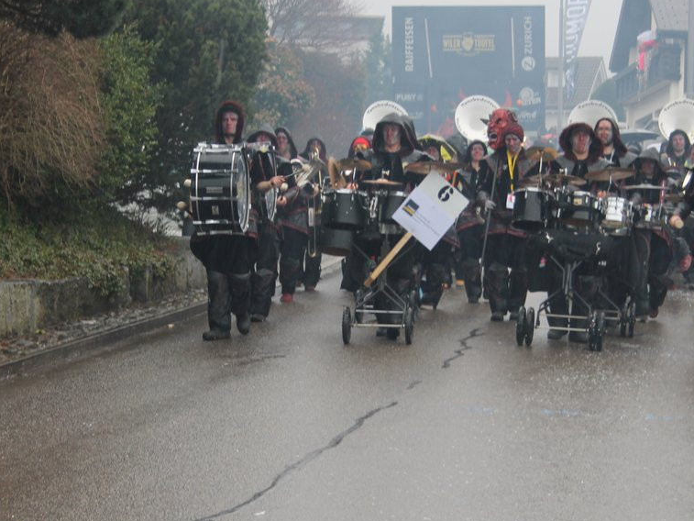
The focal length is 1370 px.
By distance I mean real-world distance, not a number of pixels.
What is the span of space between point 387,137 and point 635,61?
47452 mm

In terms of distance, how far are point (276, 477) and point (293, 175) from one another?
24.6 ft

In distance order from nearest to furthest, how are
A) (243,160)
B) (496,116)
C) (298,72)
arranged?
(243,160) → (496,116) → (298,72)

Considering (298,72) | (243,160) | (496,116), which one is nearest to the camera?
(243,160)

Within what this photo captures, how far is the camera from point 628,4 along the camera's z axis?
5757 cm

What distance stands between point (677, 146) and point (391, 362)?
1032 cm

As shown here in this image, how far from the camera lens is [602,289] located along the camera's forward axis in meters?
13.5

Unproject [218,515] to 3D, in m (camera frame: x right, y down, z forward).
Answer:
(-0.60, 1.20, 6.45)

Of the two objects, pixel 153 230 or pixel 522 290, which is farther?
pixel 153 230

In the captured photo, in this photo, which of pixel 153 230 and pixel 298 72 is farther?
pixel 298 72

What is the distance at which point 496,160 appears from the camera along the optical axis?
14.4 meters

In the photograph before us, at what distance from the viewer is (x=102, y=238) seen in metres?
15.3

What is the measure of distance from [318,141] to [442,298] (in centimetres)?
299

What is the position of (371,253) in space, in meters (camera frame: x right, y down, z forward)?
(0.23, -0.06, 12.69)

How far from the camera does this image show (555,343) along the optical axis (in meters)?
12.4

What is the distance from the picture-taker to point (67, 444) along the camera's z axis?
8.08 metres

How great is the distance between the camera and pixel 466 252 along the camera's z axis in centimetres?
1621

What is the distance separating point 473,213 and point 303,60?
37.1m

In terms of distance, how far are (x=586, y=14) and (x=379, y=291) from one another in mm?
42714

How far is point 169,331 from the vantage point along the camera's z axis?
13680 mm

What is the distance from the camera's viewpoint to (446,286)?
18322 mm

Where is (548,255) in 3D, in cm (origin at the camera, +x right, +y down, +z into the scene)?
(185, -5, 1251)

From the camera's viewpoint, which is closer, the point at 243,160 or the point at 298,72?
the point at 243,160
